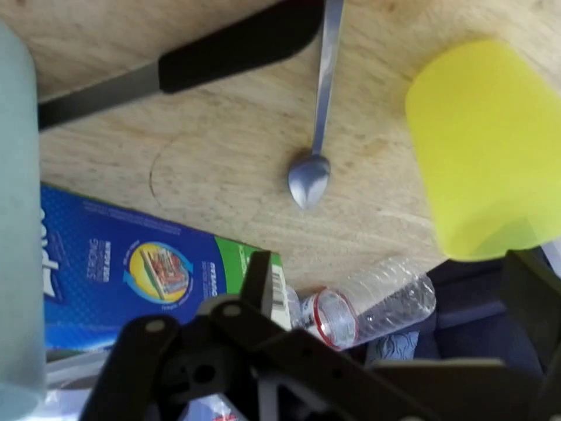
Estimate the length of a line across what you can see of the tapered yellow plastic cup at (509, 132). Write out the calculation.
Physical span ~ 9.4 cm
Opposite edges: (479, 40), (547, 243)
Span in pixels = sqrt((547 - 479)**2 + (243 - 40)**2) = 214 px
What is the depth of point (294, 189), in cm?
25.5
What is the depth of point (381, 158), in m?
0.259
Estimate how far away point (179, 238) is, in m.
0.276
